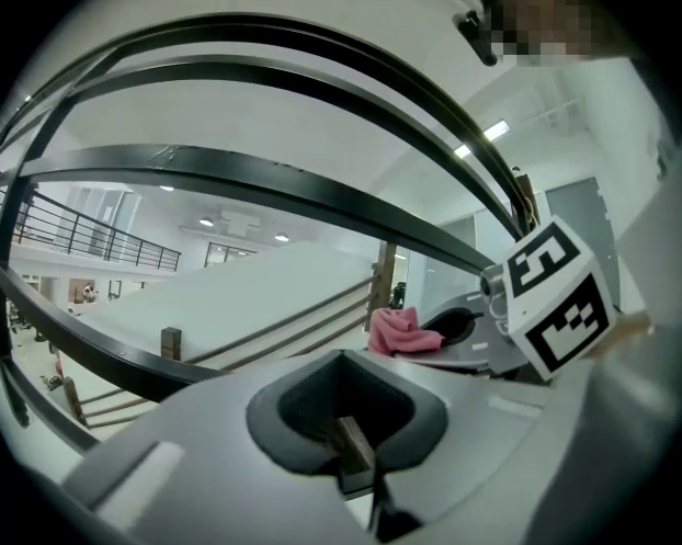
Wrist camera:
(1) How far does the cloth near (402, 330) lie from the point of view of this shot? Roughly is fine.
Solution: 16 centimeters.
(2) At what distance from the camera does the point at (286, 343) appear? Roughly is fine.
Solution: 133 centimeters.
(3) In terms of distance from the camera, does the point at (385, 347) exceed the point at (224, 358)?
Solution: Nope.
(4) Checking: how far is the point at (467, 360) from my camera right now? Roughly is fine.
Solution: 11 centimeters.
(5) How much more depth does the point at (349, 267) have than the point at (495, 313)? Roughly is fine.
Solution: 152 centimeters.
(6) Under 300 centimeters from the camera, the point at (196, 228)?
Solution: Nope.
